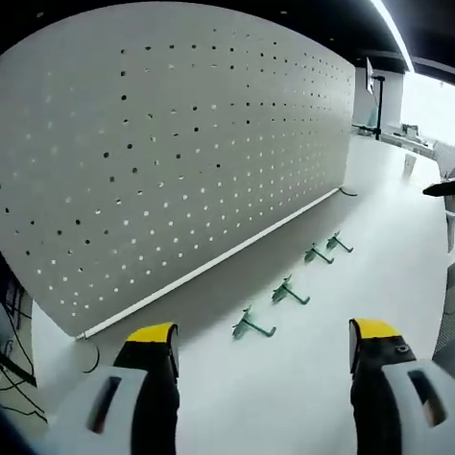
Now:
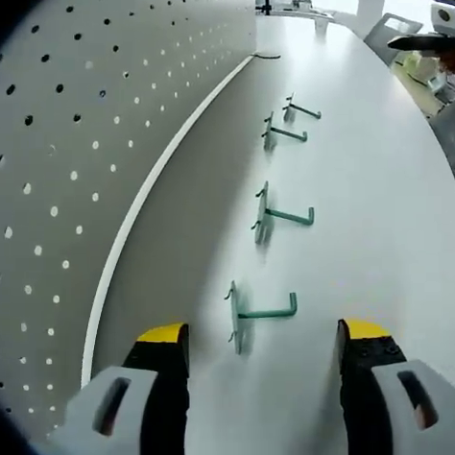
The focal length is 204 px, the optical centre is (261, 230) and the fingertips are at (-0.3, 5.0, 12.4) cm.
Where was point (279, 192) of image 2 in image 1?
[297, 284]
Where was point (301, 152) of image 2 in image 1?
[324, 268]
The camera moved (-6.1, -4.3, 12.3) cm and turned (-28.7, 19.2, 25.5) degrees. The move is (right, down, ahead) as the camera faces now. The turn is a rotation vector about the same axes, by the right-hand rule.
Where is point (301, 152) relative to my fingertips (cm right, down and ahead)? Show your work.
Match in image 1: (324, 268)
Lens distortion: small
With the camera's turn undone = (324, 268) rotated by (28.7, -19.2, -25.5) degrees = (243, 150)
Disparity in x = 243 - 301 = -58 px
Pixels from centre = 243 - 261 = -18 px
Depth = (focal length · move right - pixels from centre · move ahead) / disparity = (204 · (-6.1) - (-18) · 12.3) / (-58) = (-1244.4 - (-221.4)) / (-58) = -1023 / (-58) = 17.6 cm
Right of the camera ≈ 3.7 cm
Down from the camera ≈ -7.2 cm
Offset = (right, down, depth) - fingertips = (3.7, -7.2, 17.6) - (-0.3, 5.0, 12.4) = (4.0, -12.2, 5.2) cm
Between the fingers? no
